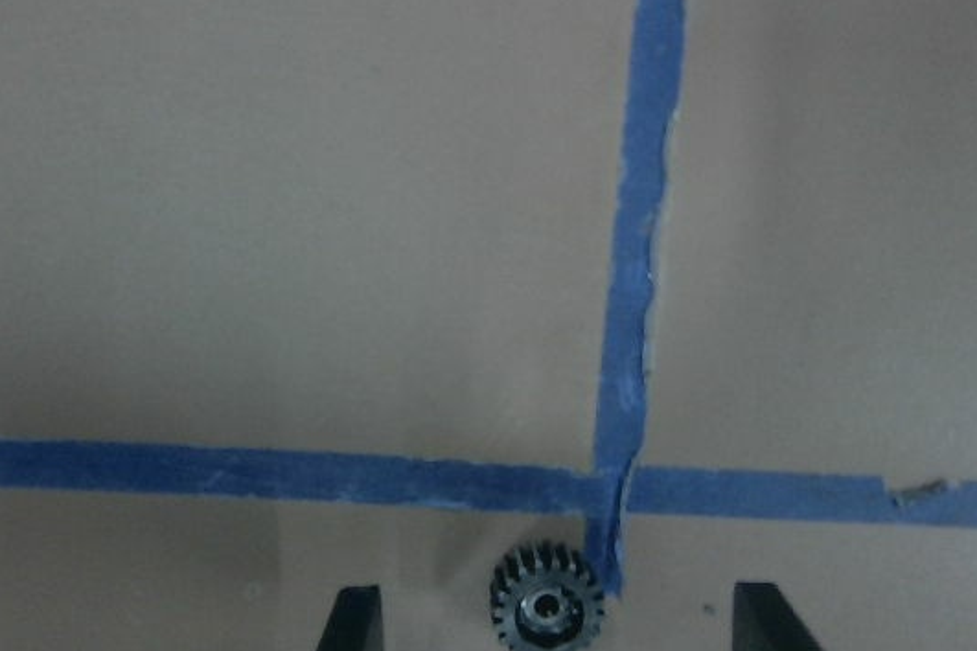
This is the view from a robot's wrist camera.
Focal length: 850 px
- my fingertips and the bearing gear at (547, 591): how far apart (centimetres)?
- 0.8 cm
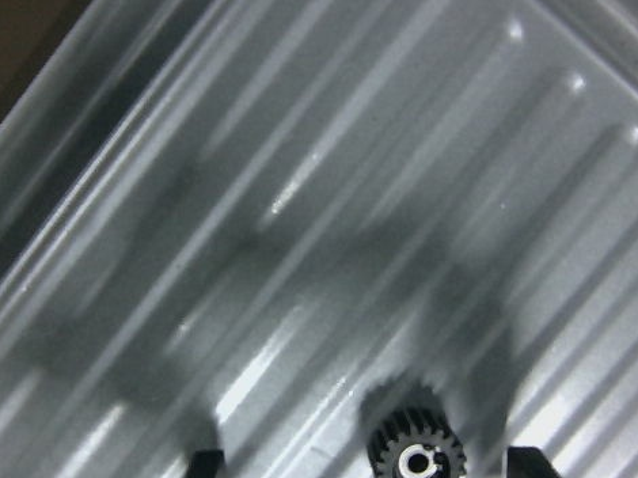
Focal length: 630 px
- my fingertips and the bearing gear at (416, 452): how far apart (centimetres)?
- 2.2 cm
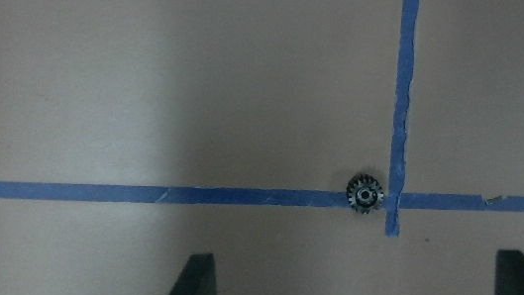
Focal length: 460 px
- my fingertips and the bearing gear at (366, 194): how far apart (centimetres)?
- 11.8 cm
